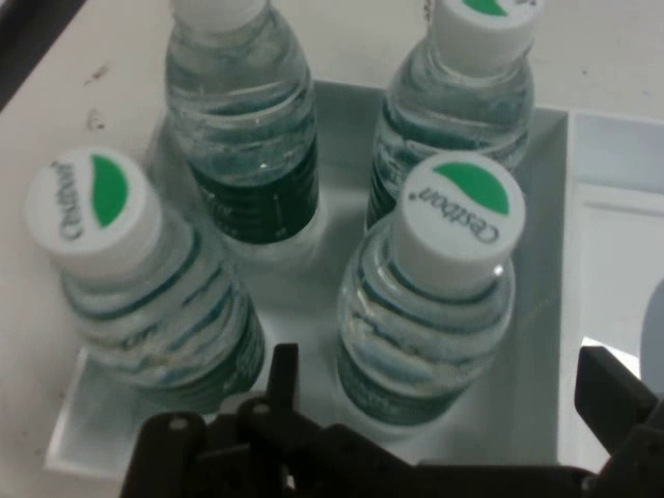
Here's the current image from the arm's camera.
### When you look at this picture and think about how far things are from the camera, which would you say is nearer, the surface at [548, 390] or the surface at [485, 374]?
The surface at [548, 390].

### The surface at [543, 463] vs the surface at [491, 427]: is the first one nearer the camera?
Yep.

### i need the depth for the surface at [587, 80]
39.6 cm.

